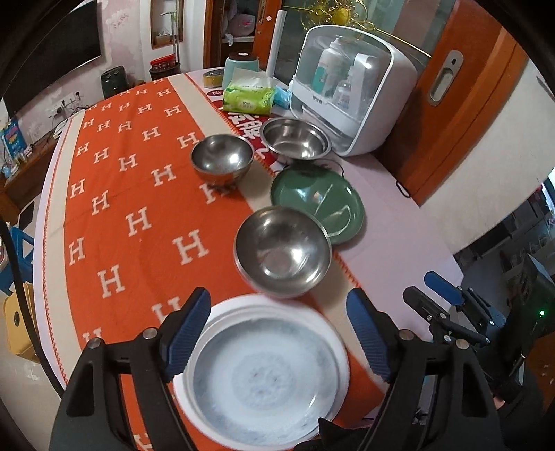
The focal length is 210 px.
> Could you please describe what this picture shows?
A table covered with an orange and white patterned cloth holds metal bowls, plates and a white appliance with bottles inside, with black gripper parts visible at the edges.
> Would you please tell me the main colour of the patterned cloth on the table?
Orange
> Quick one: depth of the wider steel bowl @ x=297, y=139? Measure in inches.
17.7 inches
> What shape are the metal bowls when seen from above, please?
Round
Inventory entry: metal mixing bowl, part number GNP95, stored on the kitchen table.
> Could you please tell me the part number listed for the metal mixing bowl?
GNP95
